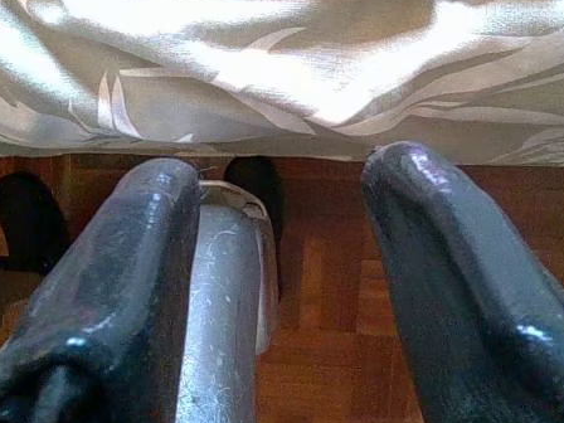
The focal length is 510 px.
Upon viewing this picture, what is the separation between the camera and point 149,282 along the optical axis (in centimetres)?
6.1

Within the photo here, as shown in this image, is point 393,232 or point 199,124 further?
point 199,124

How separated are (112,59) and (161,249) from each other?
0.177 m

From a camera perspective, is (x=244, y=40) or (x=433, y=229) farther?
(x=244, y=40)

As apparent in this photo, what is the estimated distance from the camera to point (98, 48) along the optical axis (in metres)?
0.215

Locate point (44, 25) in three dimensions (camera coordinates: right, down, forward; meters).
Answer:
(-0.099, -0.077, 0.207)

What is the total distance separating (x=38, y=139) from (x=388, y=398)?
655mm

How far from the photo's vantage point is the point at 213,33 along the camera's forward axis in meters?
0.202

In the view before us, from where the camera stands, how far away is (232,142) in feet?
0.859

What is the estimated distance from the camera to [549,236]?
0.735 metres

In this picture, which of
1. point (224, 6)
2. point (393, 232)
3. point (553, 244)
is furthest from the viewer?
point (553, 244)

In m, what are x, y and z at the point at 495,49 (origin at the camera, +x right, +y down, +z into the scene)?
(0.087, -0.066, 0.205)

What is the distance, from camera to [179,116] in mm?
241

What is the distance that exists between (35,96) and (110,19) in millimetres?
60

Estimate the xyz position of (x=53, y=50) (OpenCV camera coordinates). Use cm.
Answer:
(-9.9, -7.0, 21.7)

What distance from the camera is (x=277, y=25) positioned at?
201 millimetres

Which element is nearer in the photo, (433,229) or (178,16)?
(433,229)

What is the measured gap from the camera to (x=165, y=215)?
72mm

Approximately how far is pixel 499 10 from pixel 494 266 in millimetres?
169

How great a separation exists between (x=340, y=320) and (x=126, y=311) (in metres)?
0.716

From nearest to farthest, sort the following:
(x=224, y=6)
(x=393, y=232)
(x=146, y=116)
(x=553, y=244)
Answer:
(x=393, y=232), (x=224, y=6), (x=146, y=116), (x=553, y=244)

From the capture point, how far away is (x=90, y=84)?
0.228 metres
